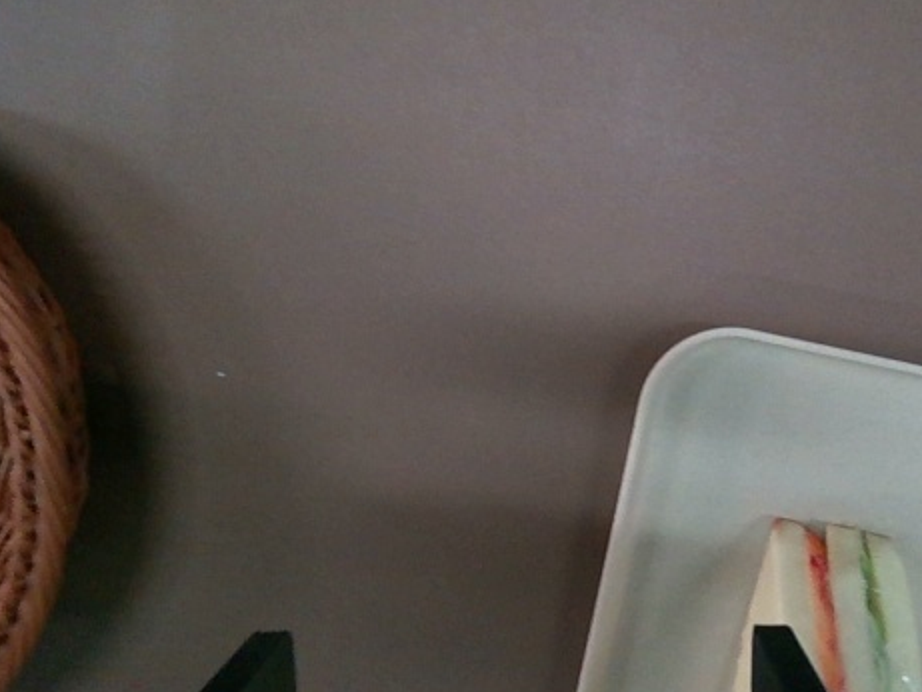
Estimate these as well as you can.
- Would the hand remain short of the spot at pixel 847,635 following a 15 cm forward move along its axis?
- No
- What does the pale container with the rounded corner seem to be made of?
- It seems to be made of smooth plastic.
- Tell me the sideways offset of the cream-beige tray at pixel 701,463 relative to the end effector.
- Looks like 6.1 cm to the right.
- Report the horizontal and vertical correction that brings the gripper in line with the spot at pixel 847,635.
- About 10.7 cm to the right and 6.2 cm down.
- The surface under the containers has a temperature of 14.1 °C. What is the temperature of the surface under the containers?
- The surface is at 14.1 °C.
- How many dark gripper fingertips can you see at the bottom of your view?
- You can see two dark gripper fingertips.
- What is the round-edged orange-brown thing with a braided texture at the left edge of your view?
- A woven basket
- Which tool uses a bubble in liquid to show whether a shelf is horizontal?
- A spirit level
